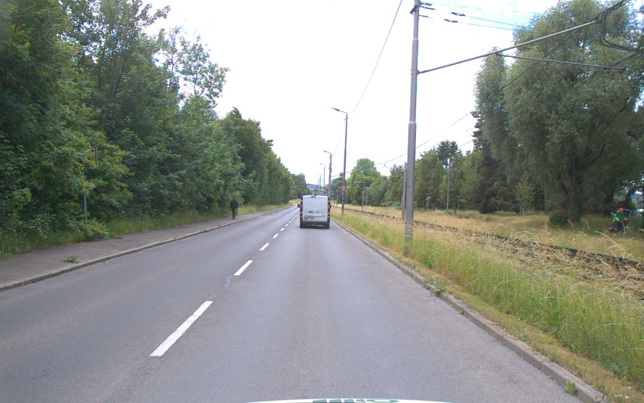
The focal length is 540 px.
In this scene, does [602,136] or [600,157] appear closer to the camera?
[602,136]

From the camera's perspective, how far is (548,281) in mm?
5564

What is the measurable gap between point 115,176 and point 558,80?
4019cm

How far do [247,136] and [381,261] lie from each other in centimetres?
6135

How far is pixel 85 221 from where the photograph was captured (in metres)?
17.7

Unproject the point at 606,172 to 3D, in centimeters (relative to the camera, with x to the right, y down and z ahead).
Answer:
(2130, -186, 4135)

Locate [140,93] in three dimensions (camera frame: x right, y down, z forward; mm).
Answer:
(-8152, -4340, 23575)

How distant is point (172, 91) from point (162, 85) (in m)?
0.86

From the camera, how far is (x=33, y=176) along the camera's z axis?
14466 millimetres

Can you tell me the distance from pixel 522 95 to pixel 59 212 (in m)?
33.6

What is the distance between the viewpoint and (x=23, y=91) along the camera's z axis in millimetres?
15911

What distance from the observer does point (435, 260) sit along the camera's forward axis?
480 inches

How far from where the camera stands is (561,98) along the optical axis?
40.1m

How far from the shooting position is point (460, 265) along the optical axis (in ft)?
32.8

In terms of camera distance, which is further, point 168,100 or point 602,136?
point 602,136

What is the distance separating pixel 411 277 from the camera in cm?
1123

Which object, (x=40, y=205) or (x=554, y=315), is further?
(x=40, y=205)

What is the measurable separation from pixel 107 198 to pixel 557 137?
105 feet

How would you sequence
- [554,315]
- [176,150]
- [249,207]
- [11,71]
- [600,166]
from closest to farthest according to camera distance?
1. [554,315]
2. [11,71]
3. [176,150]
4. [600,166]
5. [249,207]

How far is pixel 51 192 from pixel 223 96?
83.4 ft

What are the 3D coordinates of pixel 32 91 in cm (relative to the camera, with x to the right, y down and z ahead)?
(-849, -292, 1561)

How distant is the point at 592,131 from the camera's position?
1749 inches

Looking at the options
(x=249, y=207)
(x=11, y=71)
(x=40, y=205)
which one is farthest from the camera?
(x=249, y=207)
